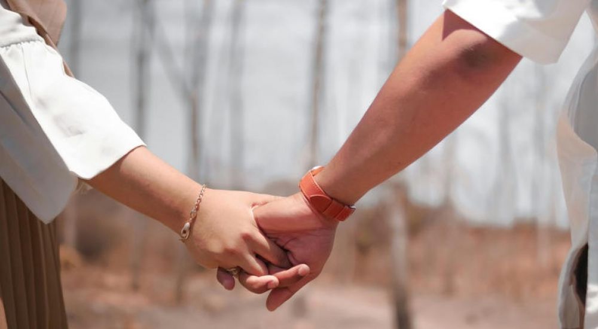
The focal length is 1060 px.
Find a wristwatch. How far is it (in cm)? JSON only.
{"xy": [323, 198], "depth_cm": 104.9}
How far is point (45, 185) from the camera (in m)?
0.960
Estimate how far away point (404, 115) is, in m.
0.877
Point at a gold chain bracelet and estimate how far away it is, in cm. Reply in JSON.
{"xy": [192, 216], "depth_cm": 108.9}
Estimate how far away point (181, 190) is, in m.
1.062
